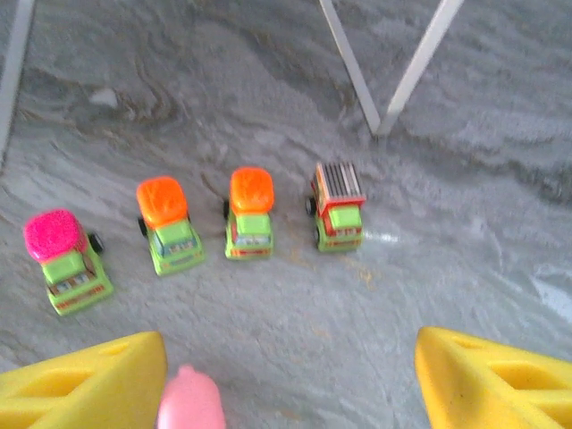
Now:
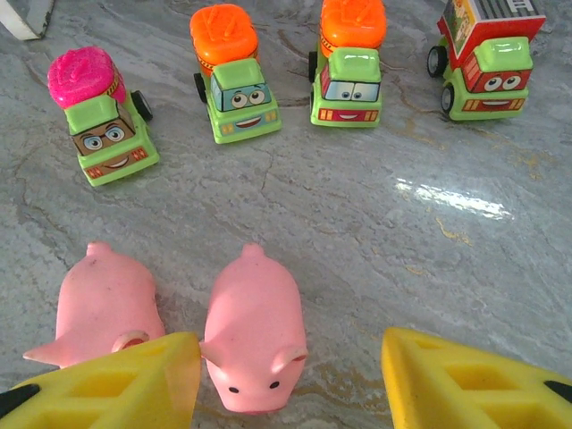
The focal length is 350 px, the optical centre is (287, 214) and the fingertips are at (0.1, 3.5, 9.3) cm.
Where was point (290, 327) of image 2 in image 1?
[216, 420]
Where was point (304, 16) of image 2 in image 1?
[220, 161]
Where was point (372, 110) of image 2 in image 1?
[266, 249]
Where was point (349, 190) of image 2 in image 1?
[253, 304]
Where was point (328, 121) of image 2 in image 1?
[237, 256]
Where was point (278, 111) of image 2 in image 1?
[202, 250]
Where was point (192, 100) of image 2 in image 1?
[135, 233]
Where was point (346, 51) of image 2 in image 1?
[247, 215]
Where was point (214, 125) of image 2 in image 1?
[155, 262]
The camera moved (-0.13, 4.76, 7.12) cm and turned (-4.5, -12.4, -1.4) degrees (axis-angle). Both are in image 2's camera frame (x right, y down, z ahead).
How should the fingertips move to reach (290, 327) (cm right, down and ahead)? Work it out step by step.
In image 1: (216, 420)
Lens distortion: small
Without the rotation = (216, 420) rotated by (4.5, 12.4, 1.4) degrees = (290, 380)
Parallax in y = 380 - 327 = 53 px
Pixels from centre = 380 - 214 = 166 px
Depth = (focal length · move down - pixels from centre · move ahead) / parallax = (350 · 4.76 - 166 · 7.12) / 53 = (1666 - 1181.92) / 53 = 484.08 / 53 = 9.1 cm
Right of the camera = (x - centre x) · depth / focal length = (290 - 287) · 9.1 / 350 = 0.1 cm
Down from the camera = (y - centre y) · depth / focal length = (327 - 214) · 9.1 / 350 = 2.9 cm
Offset = (right, down, depth) - fingertips = (0.1, 2.9, 9.1) - (0.1, 3.5, 9.3) = (0.0, -0.6, -0.2) cm
Between the fingers? yes
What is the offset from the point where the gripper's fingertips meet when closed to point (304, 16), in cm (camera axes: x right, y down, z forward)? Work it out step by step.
In image 1: (220, 161)
Lens distortion: small
Without the rotation = (220, 161) rotated by (4.5, 12.4, 1.4) degrees = (298, 133)
Parallax in y = 133 - 16 = 117 px
Pixels from centre = 133 - 214 = -81 px
Depth = (focal length · move down - pixels from centre · move ahead) / parallax = (350 · 4.76 - (-81) · 7.12) / 117 = (1666 - (-576.72)) / 117 = 2242.72 / 117 = 19.2 cm
Right of the camera = (x - centre x) · depth / focal length = (304 - 287) · 19.2 / 350 = 0.9 cm
Down from the camera = (y - centre y) · depth / focal length = (16 - 214) · 19.2 / 350 = -10.9 cm
Offset = (right, down, depth) - fingertips = (0.9, -10.9, 19.2) - (0.1, 3.5, 9.3) = (0.8, -14.4, 9.9) cm
Between the fingers? no
